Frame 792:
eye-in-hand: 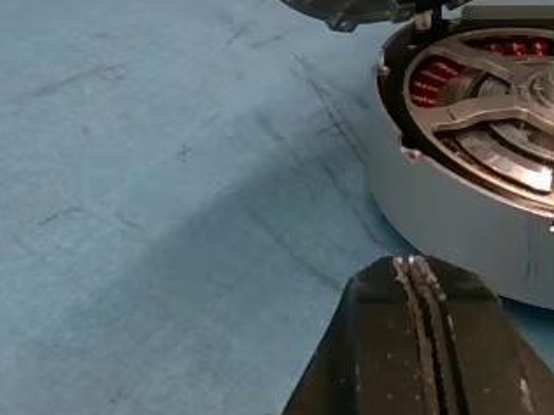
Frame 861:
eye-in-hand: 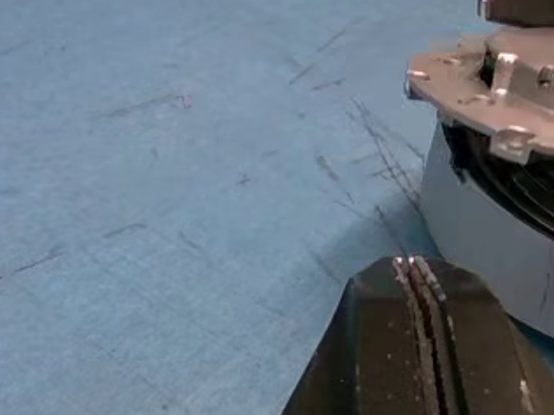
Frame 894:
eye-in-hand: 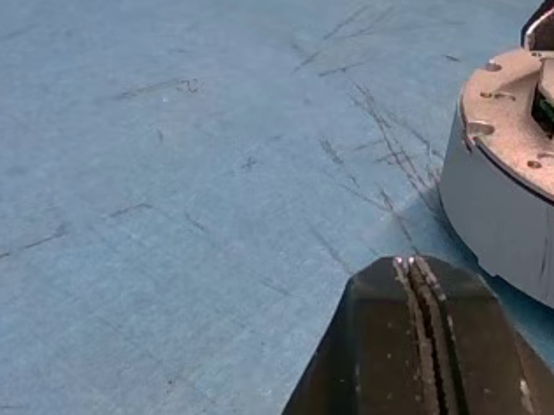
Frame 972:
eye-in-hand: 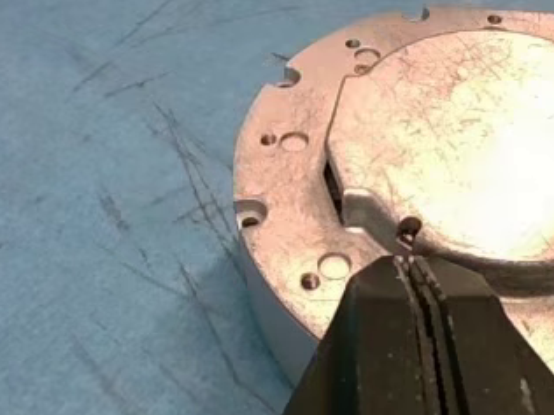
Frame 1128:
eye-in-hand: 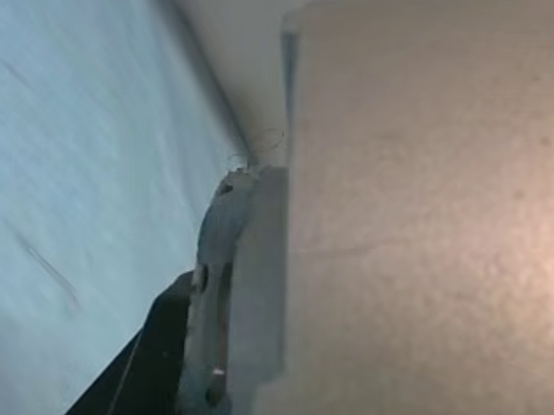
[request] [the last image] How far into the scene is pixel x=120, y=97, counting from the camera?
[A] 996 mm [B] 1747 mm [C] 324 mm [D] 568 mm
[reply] C
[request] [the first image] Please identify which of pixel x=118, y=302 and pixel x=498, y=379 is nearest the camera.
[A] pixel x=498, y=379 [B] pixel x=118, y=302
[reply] A
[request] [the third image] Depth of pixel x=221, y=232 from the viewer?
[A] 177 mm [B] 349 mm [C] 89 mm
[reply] A
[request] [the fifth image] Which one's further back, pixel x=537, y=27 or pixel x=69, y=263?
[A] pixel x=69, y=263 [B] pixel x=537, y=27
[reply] A
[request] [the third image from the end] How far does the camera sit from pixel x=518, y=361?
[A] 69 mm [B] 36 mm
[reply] A
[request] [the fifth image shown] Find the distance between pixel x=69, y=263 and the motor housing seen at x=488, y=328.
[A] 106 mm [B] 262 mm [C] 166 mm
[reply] C
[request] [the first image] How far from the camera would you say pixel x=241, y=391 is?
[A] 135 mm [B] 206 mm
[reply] A
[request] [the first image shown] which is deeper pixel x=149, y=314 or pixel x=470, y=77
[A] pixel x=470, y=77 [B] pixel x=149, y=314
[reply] A
